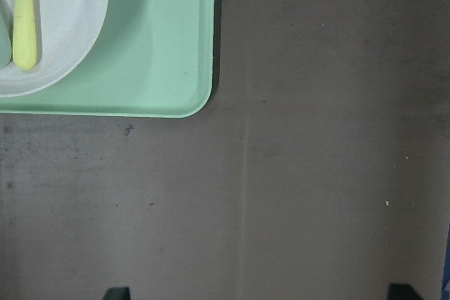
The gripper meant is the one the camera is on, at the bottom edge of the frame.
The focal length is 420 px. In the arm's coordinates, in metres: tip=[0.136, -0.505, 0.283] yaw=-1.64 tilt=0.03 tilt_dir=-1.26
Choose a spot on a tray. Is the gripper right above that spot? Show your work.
Tray: pixel (148, 67)
Going straight down, the gripper lands at: (231, 175)
Offset right in the image ~ -0.082 m
Offset up in the image ~ 0.114 m
Image right, in the arm's axes = (cos(yaw), sin(yaw)) = (cos(-1.64), sin(-1.64)) = (-0.069, -0.998)
Image up, in the arm's axes = (-sin(yaw), cos(yaw)) = (0.998, -0.069)
Move = offset right * image right + offset up * image up = -0.082 * (-0.069, -0.998) + 0.114 * (0.998, -0.069) = (0.119, 0.074) m
Target = tip + move = (0.136, -0.505) + (0.119, 0.074) = (0.255, -0.431) m
Distance to move = sqrt(0.119**2 + 0.074**2) = 0.140 m
Lined up (within 0.02 m)? 0.140 >= 0.02, so no
